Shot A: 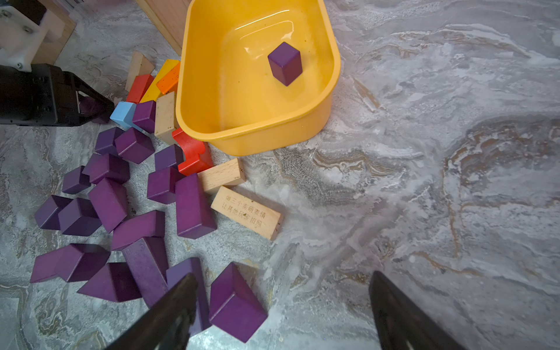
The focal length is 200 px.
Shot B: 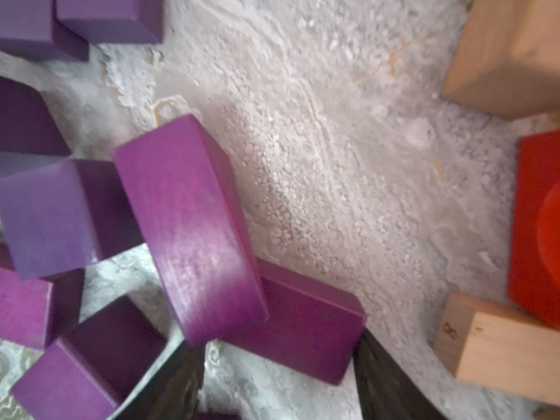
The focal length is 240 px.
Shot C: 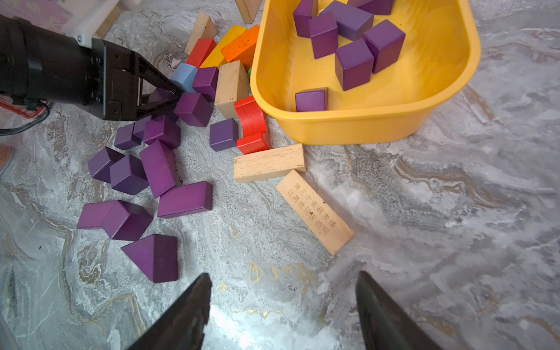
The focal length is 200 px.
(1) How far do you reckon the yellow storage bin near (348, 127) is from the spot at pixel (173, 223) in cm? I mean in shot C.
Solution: 20.7
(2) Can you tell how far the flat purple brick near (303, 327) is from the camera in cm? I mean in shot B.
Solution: 8.6
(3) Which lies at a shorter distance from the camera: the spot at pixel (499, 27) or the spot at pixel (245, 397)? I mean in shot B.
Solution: spot at pixel (499, 27)
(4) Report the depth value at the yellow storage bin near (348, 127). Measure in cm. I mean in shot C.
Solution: 15.3
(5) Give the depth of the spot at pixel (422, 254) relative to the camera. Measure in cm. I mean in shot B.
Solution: 9.4
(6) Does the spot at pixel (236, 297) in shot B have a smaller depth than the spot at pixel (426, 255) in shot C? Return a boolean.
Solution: True
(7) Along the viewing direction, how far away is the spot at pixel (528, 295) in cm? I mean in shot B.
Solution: 8.5
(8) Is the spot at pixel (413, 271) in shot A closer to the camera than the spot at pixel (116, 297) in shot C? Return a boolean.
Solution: True
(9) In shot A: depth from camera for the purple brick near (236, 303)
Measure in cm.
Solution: 16.1
